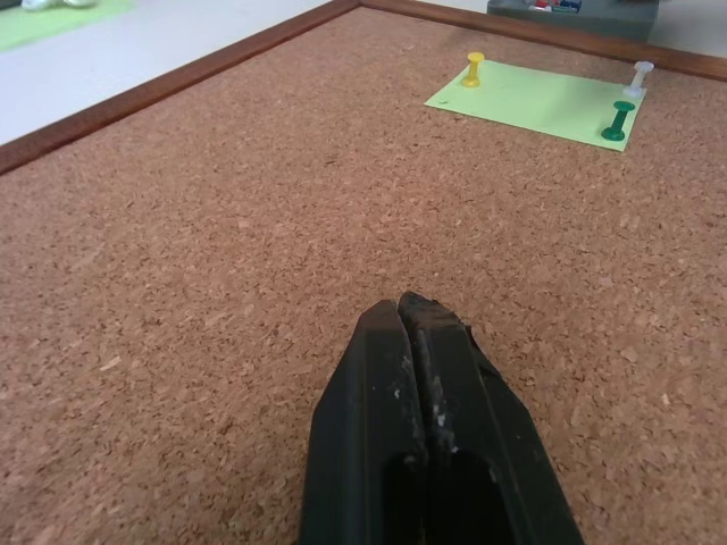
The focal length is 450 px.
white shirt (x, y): No white shirt visible.
pixel of the grey tray: (612, 17)
distance from camera to pixel (320, 33): 24cm.
